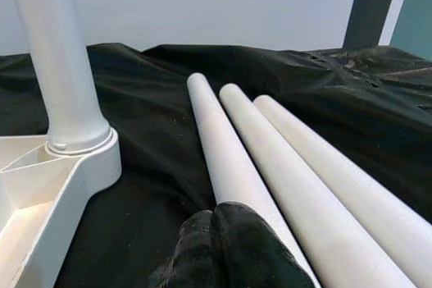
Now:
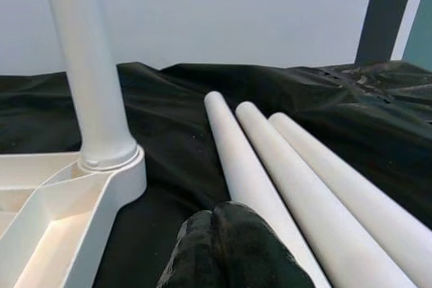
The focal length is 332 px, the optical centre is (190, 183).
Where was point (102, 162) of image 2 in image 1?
[71, 146]
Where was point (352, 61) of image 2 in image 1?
[340, 46]
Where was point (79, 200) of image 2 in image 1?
[47, 187]
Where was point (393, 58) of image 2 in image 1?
[380, 43]
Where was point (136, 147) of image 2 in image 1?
[109, 129]
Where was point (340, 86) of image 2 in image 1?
[328, 69]
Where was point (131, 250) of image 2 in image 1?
[102, 241]
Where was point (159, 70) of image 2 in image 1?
[141, 51]
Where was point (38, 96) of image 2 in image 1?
[10, 77]
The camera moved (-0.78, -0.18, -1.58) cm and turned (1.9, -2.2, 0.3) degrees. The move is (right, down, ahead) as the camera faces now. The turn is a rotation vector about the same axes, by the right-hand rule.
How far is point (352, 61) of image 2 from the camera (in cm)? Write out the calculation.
Match in image 1: (340, 46)
Lens distortion: small
Without the rotation = (340, 46) rotated by (-1.9, 2.2, -0.3) degrees = (353, 56)
Parallax in y = 56 - 61 = -5 px, too small to triangulate
Depth by eye ~ 60.1 cm
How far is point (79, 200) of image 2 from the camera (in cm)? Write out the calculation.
Match in image 1: (47, 187)
Lens distortion: small
Without the rotation = (47, 187) rotated by (-1.9, 2.2, -0.3) degrees = (62, 199)
Parallax in x = 62 - 79 = -17 px
Pixels from centre = 62 - 190 = -128 px
Depth = (focal length * move right - pixels from centre * move ahead) / parallax = (332 * (-0.78) - (-128) * (-1.58)) / (-17) = (-258.96 - 202.24) / (-17) = -461.2 / (-17) = 27.1 cm
